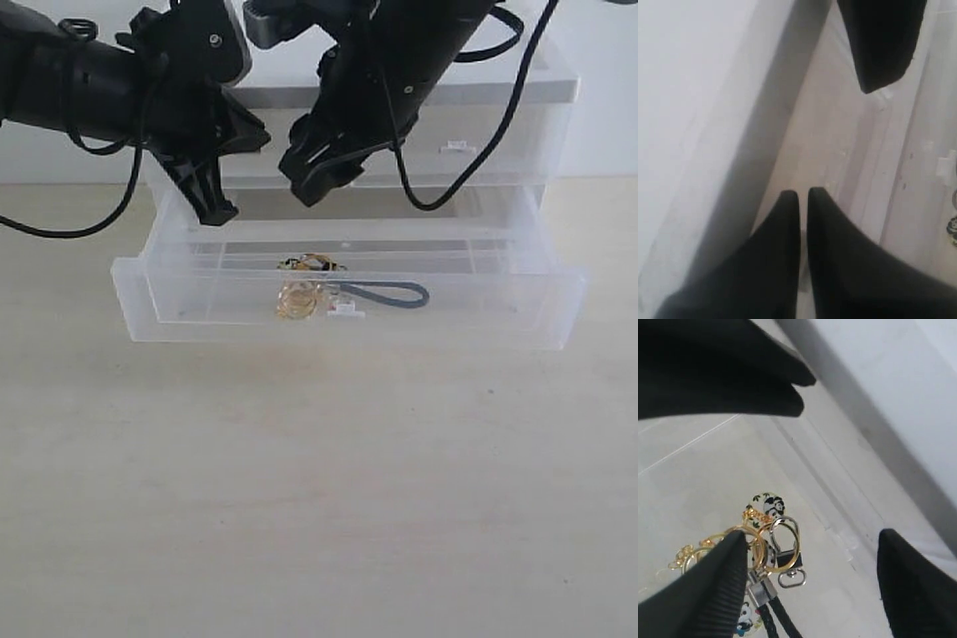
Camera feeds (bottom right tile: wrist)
How far apart are the keys at <761, 545> and point <762, 422> in real space, point to point in cm? Just the number.
14.6
Is it the case that the keys at <761, 545> lies farther from the camera than point <773, 381>?
Yes
Could you estimate how far point <655, 540> is from the camera in cm? Just the number.
29.8
Point <736, 370> is how far from the camera in cm? Just the number.
8.3
Give the 3D distance separating point <773, 381> and point <655, 540>. I need it in cm. Just the number.
24.8
Which is farther away in this picture, point <855, 495> or point <646, 609>?
point <855, 495>
Point <716, 567> vs point <762, 422>: is the first one farther from the camera?
No
